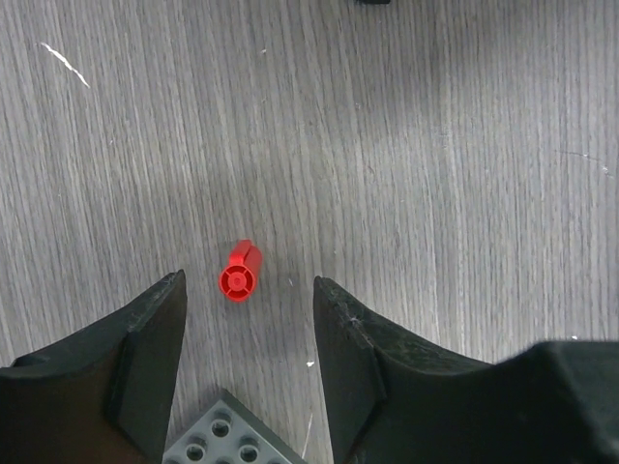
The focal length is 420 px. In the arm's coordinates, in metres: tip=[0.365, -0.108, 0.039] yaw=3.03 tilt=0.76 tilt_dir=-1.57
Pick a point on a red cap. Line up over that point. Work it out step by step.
Red cap: at (240, 275)
Going straight down, the gripper lands at: (249, 284)
Gap right in the picture ~ -0.001 m
Gap up in the picture ~ 0.006 m
Picture right, in the arm's axes = (cos(yaw), sin(yaw)) = (cos(3.03), sin(3.03)) = (-0.994, 0.111)
Picture up, in the arm's axes = (-sin(yaw), cos(yaw)) = (-0.111, -0.994)
Move = gap right * picture right + gap up * picture up = -0.001 * (-0.994, 0.111) + 0.006 * (-0.111, -0.994) = (0.000, -0.006) m
Goal = tip + move = (0.365, -0.108) + (0.000, -0.006) = (0.365, -0.114) m
Length of the move = sqrt(0.000**2 + (-0.006)**2) = 0.006 m
Already lined up (within 0.02 m)? 0.006 < 0.02, so yes
